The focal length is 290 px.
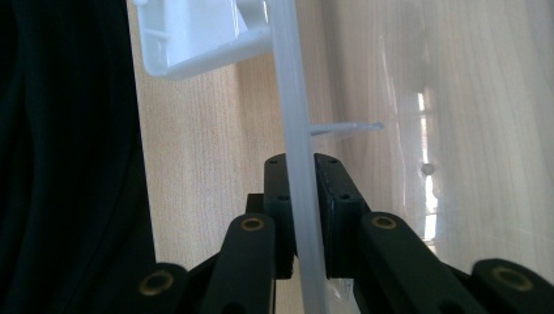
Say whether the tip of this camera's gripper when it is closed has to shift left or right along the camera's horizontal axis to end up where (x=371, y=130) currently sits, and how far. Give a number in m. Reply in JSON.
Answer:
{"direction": "right", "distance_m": 0.044}

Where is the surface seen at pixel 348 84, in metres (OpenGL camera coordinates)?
(0.040, 0.040, -0.157)

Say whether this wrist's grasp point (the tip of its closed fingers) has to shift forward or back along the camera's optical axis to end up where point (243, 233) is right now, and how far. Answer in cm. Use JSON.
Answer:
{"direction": "back", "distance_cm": 4.6}

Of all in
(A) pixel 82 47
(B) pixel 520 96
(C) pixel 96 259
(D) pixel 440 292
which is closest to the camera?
(D) pixel 440 292

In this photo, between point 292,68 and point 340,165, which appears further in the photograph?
point 340,165

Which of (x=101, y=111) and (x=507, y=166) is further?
(x=101, y=111)

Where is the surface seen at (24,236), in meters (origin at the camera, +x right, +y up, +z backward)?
(-0.149, -0.047, -0.167)

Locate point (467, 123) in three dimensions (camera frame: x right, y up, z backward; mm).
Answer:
(104, 18, -155)

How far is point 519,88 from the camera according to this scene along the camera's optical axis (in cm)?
15.3

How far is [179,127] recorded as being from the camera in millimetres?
162

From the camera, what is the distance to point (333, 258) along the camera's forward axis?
0.249 ft

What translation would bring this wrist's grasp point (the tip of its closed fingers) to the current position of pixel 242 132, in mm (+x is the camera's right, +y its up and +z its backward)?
(-28, 20, -48)

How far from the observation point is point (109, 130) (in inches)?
8.00

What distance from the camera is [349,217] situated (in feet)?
0.243

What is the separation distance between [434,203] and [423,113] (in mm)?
50

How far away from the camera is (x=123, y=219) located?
219 mm

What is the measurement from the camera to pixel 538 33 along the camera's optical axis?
152 mm

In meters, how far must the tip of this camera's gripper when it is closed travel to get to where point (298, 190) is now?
0.053

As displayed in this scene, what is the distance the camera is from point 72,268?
0.204 metres

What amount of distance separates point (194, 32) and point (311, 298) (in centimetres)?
8.1

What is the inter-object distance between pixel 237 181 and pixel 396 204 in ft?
0.294

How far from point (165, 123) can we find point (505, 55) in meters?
0.191

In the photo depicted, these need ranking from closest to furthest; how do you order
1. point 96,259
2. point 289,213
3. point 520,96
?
point 289,213
point 520,96
point 96,259

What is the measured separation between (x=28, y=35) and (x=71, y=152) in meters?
0.072

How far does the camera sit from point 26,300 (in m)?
0.178

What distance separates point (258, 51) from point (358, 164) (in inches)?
3.83

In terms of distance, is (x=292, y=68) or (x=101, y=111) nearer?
(x=292, y=68)
